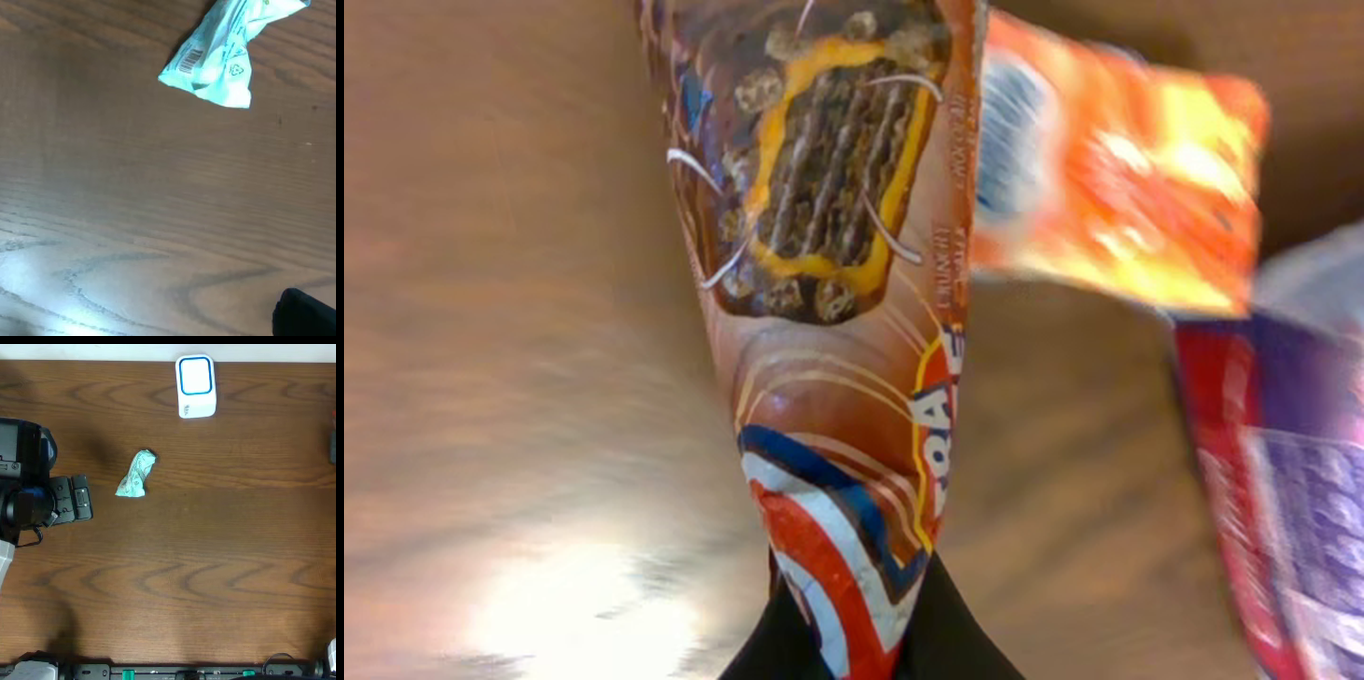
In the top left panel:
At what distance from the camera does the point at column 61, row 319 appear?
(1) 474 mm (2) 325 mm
(2)
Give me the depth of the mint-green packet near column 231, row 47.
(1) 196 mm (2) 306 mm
(2)
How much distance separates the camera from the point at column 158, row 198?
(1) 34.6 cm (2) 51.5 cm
(1)
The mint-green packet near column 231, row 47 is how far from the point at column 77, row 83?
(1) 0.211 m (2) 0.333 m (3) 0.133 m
(3)
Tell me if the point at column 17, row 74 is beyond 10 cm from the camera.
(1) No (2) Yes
(2)
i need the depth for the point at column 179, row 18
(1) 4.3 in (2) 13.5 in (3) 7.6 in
(2)
